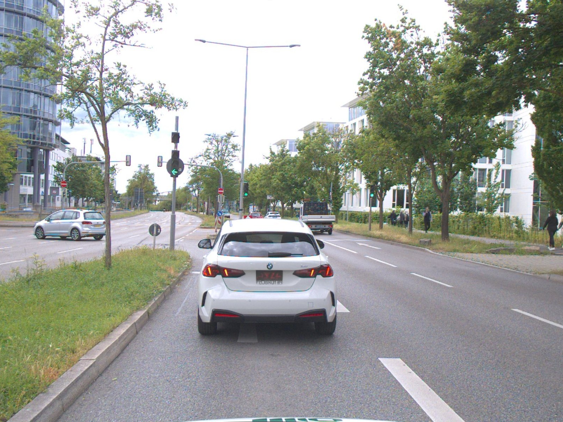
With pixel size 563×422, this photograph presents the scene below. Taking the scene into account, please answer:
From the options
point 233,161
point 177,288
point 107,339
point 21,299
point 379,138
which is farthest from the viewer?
point 233,161

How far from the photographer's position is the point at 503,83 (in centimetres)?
1590

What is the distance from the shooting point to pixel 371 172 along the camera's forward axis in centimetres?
3454

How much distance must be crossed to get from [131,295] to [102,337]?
2.52 metres

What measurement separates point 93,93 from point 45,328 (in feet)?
24.0

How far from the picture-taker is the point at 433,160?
99.0 feet

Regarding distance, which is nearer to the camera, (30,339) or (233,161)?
(30,339)

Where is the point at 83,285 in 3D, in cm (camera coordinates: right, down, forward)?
(-351, 126, 998)

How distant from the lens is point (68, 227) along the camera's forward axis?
29.3m

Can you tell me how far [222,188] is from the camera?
54703 mm

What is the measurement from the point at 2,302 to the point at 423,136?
926 inches

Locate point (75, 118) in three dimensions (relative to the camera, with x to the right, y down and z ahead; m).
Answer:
(-4.85, -2.07, 13.27)

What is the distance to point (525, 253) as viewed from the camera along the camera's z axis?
22942mm

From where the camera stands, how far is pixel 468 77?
55.3 feet

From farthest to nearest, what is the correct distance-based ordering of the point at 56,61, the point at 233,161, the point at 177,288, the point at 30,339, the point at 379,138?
the point at 233,161 → the point at 379,138 → the point at 177,288 → the point at 56,61 → the point at 30,339

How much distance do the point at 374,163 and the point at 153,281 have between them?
83.0 feet

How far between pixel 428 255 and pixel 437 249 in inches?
94.9

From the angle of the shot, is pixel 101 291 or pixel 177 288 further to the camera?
pixel 177 288

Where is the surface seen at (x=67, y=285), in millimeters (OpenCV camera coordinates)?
(-3749, 1238, 9854)

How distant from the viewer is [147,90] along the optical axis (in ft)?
38.7

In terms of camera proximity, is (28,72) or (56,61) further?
(28,72)

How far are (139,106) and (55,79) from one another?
1.73m

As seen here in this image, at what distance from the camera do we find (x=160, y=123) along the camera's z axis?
1143 cm
